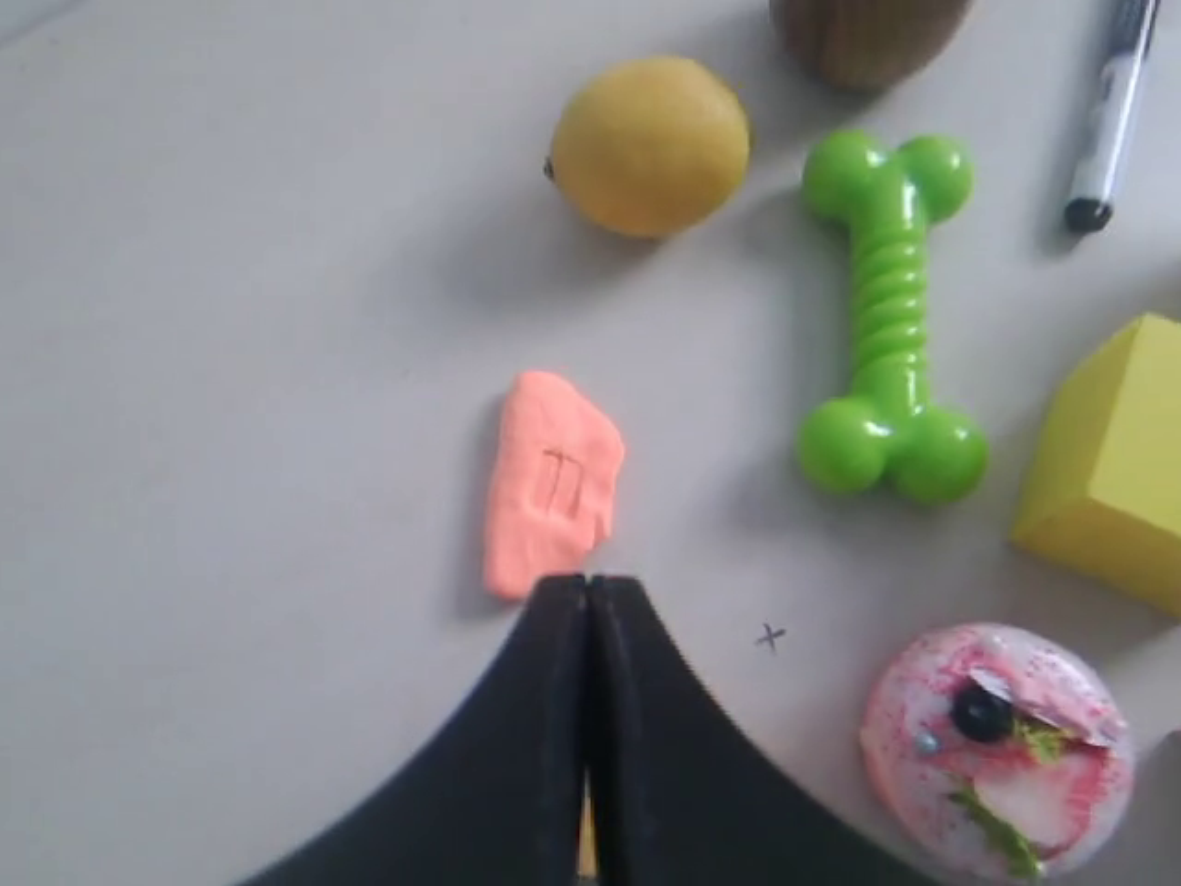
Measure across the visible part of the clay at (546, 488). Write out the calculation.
Real size ≈ 4.4 cm
Opposite edges: (489, 479), (614, 499)
Size in the image = √((614 − 489)² + (499 − 479)²) = 127 px
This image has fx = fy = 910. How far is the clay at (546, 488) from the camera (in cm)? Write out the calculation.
Depth = focal length × real size / size in the image = 910 × 4.4 / 127 = 31.5 cm
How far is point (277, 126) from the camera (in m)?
0.379
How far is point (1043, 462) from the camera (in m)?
0.304
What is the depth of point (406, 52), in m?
0.389
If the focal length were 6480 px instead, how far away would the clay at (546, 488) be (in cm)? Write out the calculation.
Depth = focal length × real size / size in the image = 6480 × 4.4 / 127 = 224.5 cm
